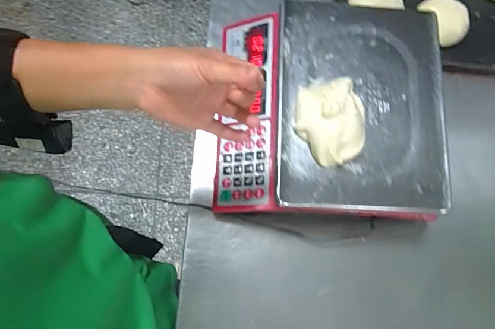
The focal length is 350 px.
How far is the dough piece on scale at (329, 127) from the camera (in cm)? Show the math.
Endpoints: (329, 80), (329, 168)
Real size ≈ 11.0 cm
Apparent size = 168 - 80 = 88 px
Depth = focal length * real size / apparent size = 350 * 11.0 / 88 = 43.8 cm
